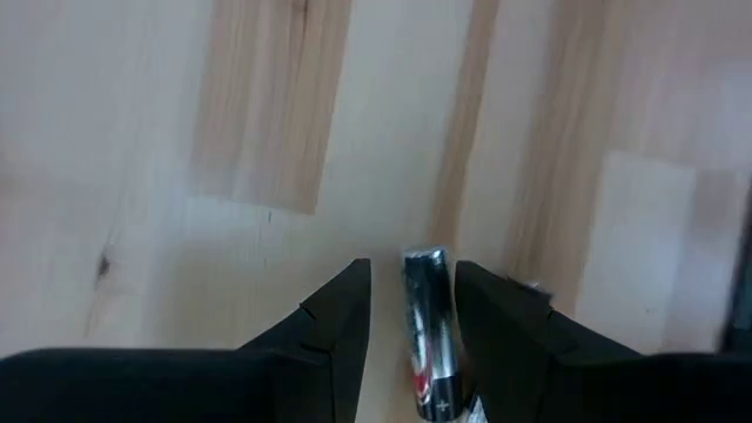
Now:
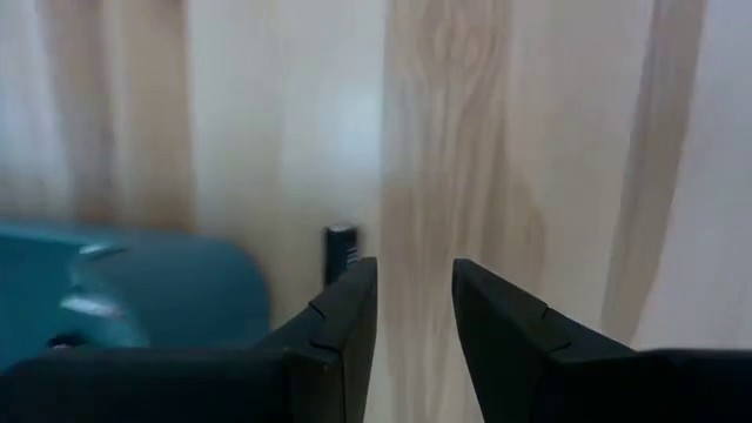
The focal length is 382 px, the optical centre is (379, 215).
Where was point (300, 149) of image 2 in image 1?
out of view
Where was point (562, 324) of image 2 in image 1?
on the gripper
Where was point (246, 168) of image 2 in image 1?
out of view
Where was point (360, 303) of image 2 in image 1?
on the gripper
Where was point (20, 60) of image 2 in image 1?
out of view
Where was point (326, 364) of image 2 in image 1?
on the gripper
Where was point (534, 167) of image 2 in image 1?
out of view
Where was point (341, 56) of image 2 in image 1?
out of view
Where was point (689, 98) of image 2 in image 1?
out of view
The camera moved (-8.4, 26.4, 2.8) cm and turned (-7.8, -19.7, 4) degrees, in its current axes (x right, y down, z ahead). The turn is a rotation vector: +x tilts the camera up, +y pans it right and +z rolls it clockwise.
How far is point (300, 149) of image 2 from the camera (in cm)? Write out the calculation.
Same point in image 1: out of view, so can't triangulate
Depth ≈ 16.3 cm
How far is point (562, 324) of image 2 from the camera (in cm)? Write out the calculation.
Same point in image 1: it moves with the camera, so can't triangulate
Depth ≈ 6.8 cm
